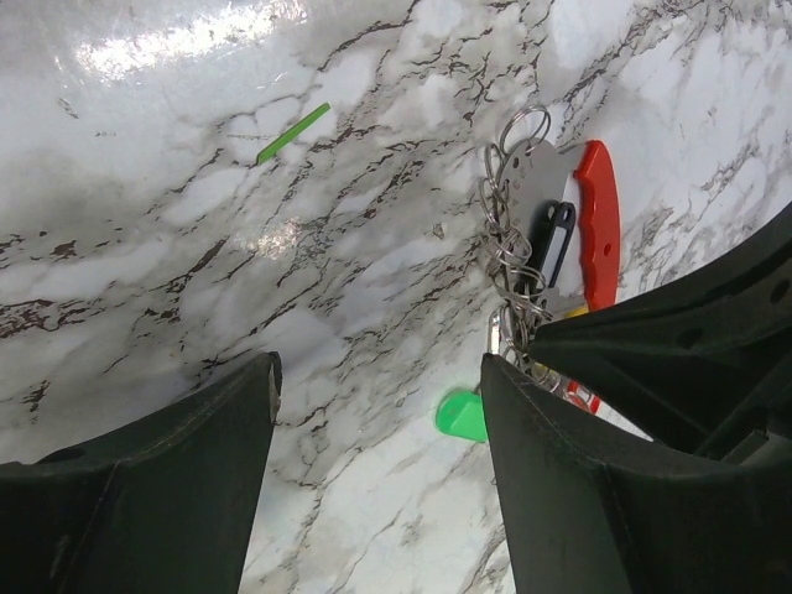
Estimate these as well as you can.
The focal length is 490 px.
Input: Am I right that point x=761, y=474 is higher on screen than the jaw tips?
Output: No
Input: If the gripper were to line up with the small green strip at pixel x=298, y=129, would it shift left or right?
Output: Left
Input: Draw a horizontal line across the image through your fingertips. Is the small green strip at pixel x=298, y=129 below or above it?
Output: Above
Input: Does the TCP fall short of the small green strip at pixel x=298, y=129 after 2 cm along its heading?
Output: Yes
